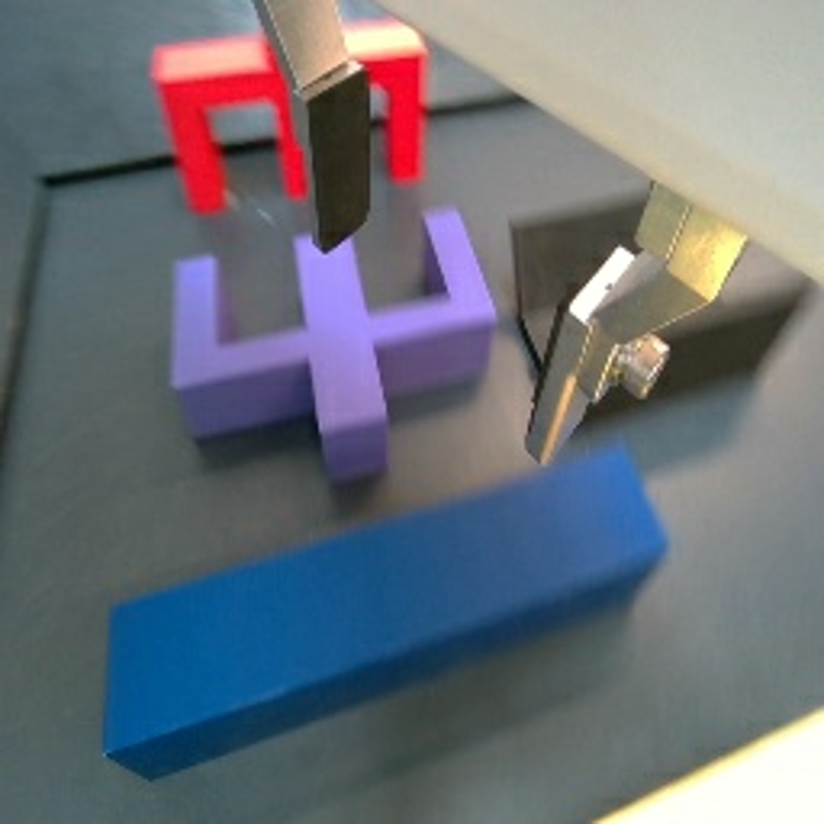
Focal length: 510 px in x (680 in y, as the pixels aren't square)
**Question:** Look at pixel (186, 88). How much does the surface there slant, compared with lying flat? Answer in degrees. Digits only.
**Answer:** 88

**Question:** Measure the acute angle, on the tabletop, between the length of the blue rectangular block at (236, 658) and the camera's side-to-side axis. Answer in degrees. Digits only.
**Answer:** 16

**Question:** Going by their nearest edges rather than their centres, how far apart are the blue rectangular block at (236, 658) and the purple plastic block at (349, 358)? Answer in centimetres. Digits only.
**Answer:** 4

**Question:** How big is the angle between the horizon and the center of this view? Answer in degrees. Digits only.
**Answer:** 52

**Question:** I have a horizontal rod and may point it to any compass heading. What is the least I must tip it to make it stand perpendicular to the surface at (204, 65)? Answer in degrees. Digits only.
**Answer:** 88

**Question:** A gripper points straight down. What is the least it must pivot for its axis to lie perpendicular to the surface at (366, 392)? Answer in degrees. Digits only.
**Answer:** 0

